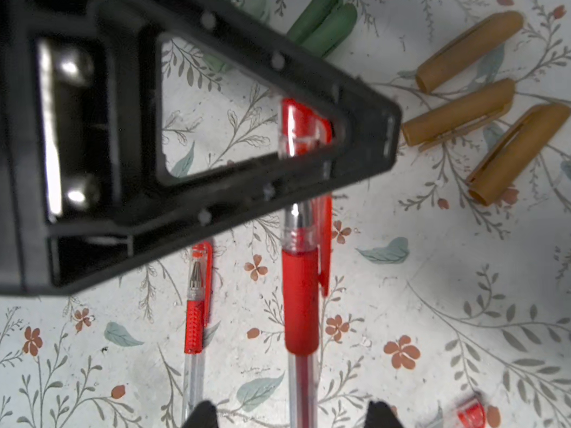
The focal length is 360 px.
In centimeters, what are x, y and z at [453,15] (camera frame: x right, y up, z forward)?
(9.8, 10.8, 21.1)

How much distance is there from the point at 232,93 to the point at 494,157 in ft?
0.541

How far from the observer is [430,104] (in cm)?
20.6

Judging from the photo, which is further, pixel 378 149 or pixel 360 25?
pixel 360 25

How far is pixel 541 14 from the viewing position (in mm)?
195

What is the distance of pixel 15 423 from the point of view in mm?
259

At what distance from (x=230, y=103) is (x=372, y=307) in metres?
0.153

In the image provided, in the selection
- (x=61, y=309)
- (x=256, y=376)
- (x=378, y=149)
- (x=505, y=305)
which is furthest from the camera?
(x=61, y=309)

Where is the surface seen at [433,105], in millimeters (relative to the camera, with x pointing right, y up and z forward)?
(84, 58, 206)

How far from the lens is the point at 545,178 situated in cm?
18.1

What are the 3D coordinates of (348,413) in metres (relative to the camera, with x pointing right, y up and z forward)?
(0.034, -0.099, 0.192)

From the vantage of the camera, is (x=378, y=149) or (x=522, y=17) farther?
(x=522, y=17)

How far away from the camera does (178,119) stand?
0.259 meters

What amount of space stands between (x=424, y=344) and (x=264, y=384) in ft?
0.300

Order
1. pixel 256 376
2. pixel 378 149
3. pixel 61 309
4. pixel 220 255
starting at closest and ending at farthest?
pixel 378 149
pixel 256 376
pixel 220 255
pixel 61 309

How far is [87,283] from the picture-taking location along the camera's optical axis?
2.66 inches

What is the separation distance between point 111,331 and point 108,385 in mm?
31

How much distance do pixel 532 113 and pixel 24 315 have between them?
352mm

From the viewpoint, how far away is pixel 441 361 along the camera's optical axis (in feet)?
0.598

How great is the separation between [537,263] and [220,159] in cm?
19.0

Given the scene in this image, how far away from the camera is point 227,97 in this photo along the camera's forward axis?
0.819 feet

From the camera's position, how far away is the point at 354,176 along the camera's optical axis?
0.083 m

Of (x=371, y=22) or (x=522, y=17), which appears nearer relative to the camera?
(x=522, y=17)
